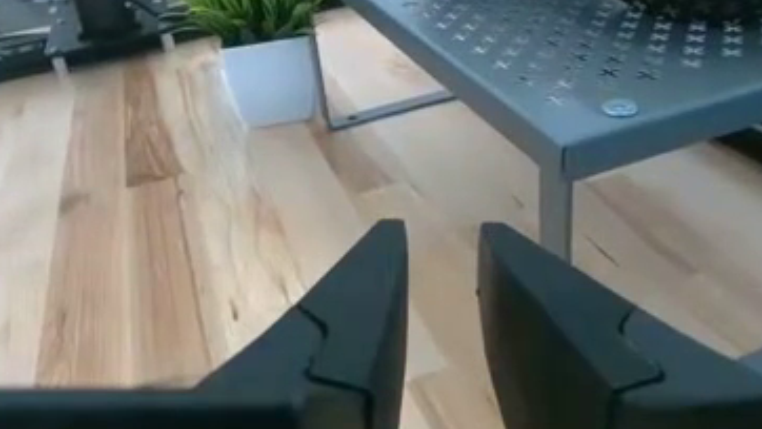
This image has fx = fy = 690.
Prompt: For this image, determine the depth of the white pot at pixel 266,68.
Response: Along the camera's viewing axis, the white pot at pixel 266,68 is 48.7 cm out.

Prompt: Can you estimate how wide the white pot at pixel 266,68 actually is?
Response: The white pot at pixel 266,68 is roughly 6.1 cm across.

